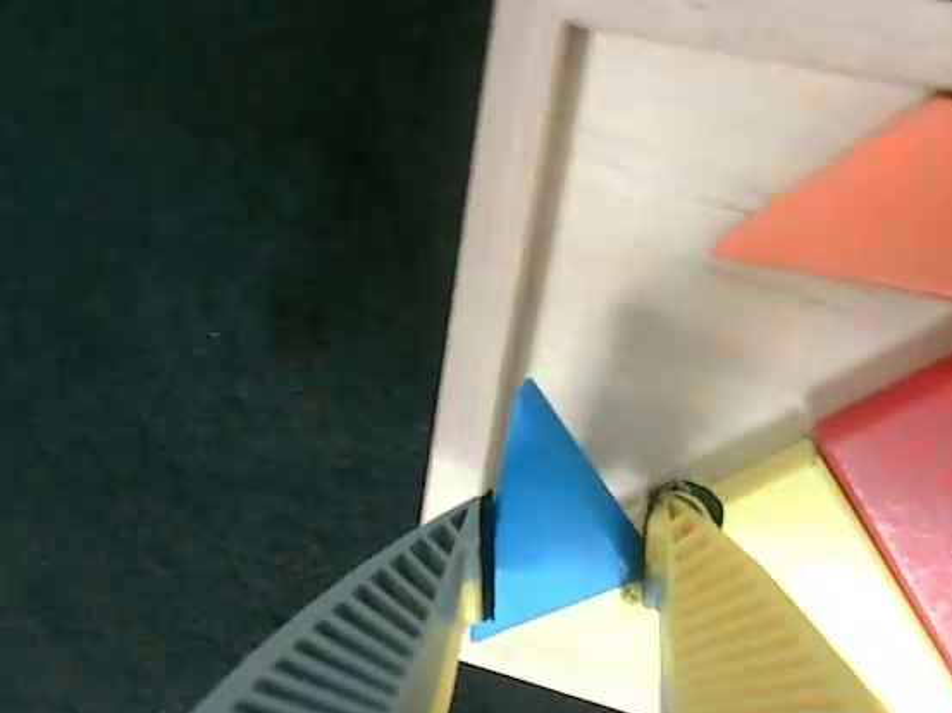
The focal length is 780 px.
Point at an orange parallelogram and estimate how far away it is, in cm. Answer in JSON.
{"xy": [939, 207], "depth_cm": 10.5}
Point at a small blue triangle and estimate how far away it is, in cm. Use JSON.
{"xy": [546, 491], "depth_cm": 11.8}
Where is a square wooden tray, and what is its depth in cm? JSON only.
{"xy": [517, 224], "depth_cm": 12.0}
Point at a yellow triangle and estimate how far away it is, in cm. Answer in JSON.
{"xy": [825, 543], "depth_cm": 12.4}
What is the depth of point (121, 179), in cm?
13.4
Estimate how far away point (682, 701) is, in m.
0.086
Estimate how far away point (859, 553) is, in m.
0.124
